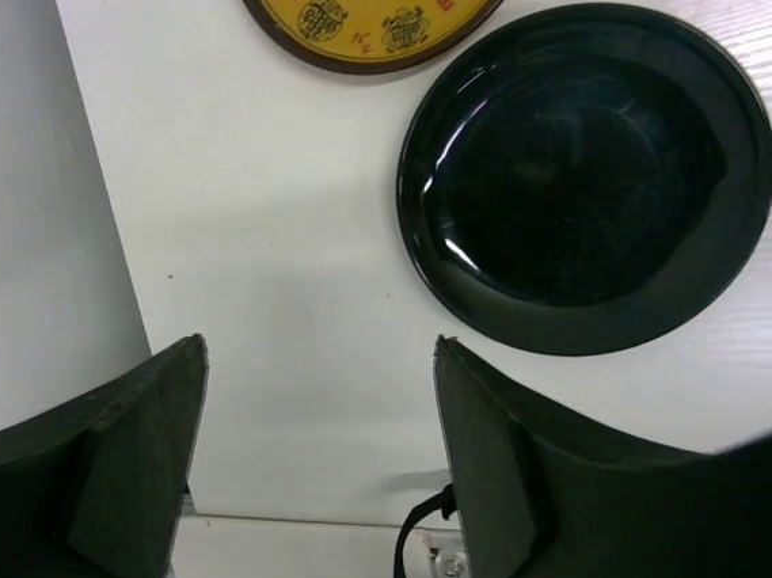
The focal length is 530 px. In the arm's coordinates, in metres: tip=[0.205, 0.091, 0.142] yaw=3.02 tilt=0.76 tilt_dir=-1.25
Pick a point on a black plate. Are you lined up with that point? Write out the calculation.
Black plate: pixel (586, 159)
Spot straight below the gripper: (420, 274)
Error right in the image ≈ 0.070 m
Error up in the image ≈ 0.054 m
Image right, in the arm's axes = (cos(yaw), sin(yaw)) = (cos(3.02), sin(3.02)) = (-0.993, 0.121)
Image up, in the arm's axes = (-sin(yaw), cos(yaw)) = (-0.121, -0.993)
Move = error right * image right + error up * image up = 0.070 * (-0.993, 0.121) + 0.054 * (-0.121, -0.993) = (-0.076, -0.045) m
New position = tip + move = (0.205, 0.091) + (-0.076, -0.045) = (0.129, 0.046) m
Length of the move = sqrt((-0.076)^2 + (-0.045)^2) = 0.088 m
Lined up (within 0.02 m)? 0.088 >= 0.02, so no
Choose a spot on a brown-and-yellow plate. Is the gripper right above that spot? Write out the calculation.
Brown-and-yellow plate: pixel (348, 14)
Spot straight below the gripper: (420, 274)
Error right in the image ≈ -0.039 m
Error up in the image ≈ 0.124 m
Image right, in the arm's axes = (cos(yaw), sin(yaw)) = (cos(3.02), sin(3.02)) = (-0.993, 0.121)
Image up, in the arm's axes = (-sin(yaw), cos(yaw)) = (-0.121, -0.993)
Move = error right * image right + error up * image up = -0.039 * (-0.993, 0.121) + 0.124 * (-0.121, -0.993) = (0.024, -0.128) m
New position = tip + move = (0.205, 0.091) + (0.024, -0.128) = (0.229, -0.037) m
Length of the move = sqrt(0.024^2 + (-0.128)^2) = 0.130 m
Lined up (within 0.02 m)? 0.130 >= 0.02, so no
